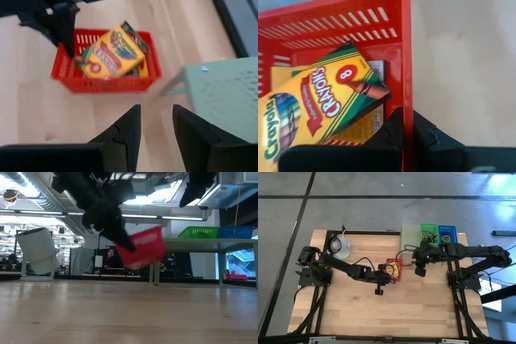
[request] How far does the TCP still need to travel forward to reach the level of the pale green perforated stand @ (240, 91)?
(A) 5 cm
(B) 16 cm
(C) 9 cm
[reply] C
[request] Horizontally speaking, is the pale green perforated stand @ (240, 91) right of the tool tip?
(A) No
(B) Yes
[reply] B
